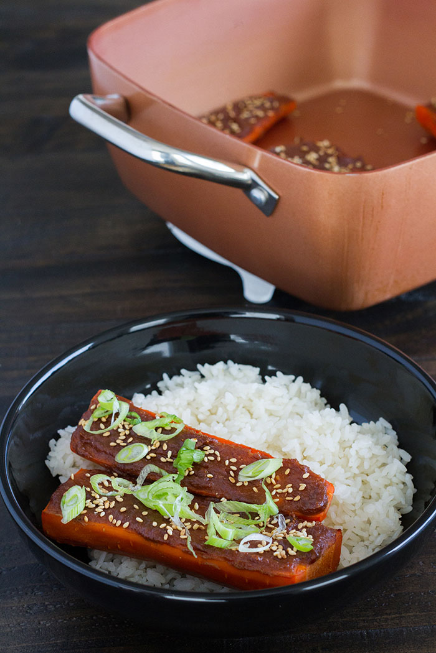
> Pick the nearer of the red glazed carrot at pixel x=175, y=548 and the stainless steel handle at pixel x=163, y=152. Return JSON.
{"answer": "red glazed carrot"}
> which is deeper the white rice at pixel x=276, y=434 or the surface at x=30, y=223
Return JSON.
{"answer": "surface at x=30, y=223"}
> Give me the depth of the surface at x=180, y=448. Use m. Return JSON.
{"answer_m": 0.471}
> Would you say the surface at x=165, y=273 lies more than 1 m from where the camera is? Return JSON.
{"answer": false}
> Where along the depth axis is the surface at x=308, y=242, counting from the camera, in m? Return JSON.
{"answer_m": 0.545}
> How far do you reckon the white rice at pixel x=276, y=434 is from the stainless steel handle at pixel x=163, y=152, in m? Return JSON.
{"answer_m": 0.145}
